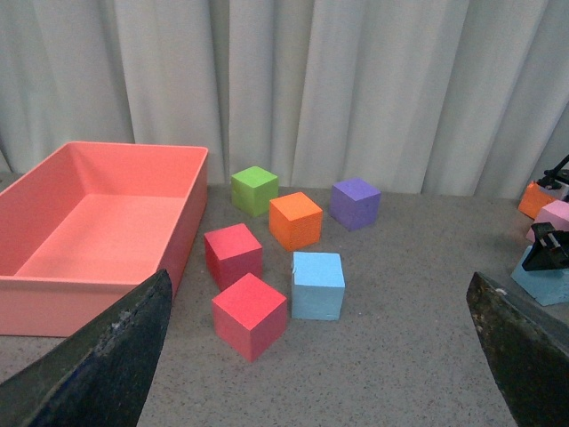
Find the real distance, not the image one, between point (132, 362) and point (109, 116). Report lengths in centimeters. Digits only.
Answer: 68.1
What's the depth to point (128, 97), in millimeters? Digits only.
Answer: 630
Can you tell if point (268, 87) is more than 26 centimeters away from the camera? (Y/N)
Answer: Y.
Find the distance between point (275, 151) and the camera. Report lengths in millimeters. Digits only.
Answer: 700
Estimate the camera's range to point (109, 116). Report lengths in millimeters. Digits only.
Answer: 654
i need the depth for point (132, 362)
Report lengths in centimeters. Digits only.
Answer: 7.8
